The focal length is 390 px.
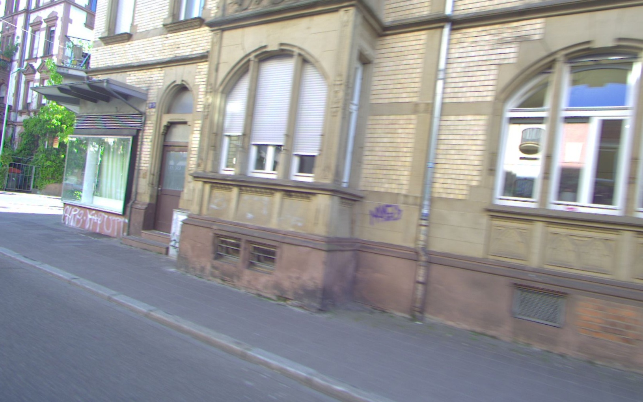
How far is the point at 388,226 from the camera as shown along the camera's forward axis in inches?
252

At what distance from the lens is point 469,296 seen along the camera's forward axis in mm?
5612

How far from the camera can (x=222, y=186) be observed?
720 cm

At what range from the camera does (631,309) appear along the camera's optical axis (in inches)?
181

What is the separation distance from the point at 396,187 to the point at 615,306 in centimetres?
331

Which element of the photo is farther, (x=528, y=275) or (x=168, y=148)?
(x=168, y=148)

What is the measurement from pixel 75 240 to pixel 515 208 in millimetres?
9719

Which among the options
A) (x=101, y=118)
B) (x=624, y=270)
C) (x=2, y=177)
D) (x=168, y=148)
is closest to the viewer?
(x=624, y=270)

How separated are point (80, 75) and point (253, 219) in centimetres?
942

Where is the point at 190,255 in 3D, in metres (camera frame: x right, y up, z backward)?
(-2.42, -0.98, -7.28)

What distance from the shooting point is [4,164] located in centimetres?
2452

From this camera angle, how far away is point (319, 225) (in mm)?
5930

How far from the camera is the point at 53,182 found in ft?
87.6

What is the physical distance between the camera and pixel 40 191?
2614cm

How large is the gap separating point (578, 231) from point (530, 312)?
1.24 meters

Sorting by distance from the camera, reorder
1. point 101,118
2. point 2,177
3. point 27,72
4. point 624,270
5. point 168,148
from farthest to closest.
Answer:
point 27,72, point 2,177, point 101,118, point 168,148, point 624,270

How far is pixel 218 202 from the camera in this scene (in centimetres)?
728

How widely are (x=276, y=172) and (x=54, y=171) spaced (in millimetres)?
26212

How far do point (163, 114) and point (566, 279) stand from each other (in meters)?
9.54

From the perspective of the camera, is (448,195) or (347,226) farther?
(347,226)

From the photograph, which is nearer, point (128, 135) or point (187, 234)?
point (187, 234)

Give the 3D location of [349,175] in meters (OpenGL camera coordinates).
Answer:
(0.49, 0.43, -6.75)

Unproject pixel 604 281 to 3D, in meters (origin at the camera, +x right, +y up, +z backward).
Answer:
(3.61, -0.99, -4.83)
